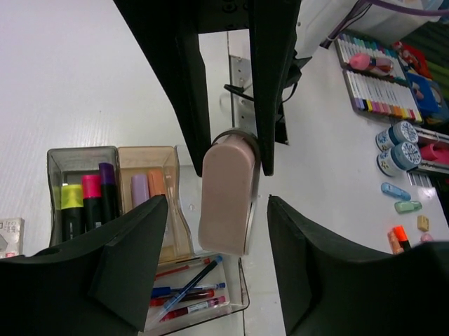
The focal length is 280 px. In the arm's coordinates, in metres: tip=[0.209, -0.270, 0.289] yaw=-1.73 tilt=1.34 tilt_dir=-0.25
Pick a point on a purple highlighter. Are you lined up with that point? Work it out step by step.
Purple highlighter: at (139, 181)
Going straight down, the gripper lands at: (214, 202)
Error right in the picture ≈ -0.035 m
Error up in the picture ≈ 0.114 m
Picture right, in the arm's axes = (cos(yaw), sin(yaw)) = (cos(-1.73), sin(-1.73)) = (-0.159, -0.987)
Picture up, in the arm's axes = (-sin(yaw), cos(yaw)) = (0.987, -0.159)
Move = error right · picture right + error up · picture up = -0.035 · (-0.159, -0.987) + 0.114 · (0.987, -0.159) = (0.118, 0.016) m
Target = tip + move = (0.209, -0.270) + (0.118, 0.016) = (0.327, -0.254) m
Distance to move = √(0.118² + 0.016²) = 0.119 m
Lined up (within 0.02 m)? 0.119 ≥ 0.02, so no
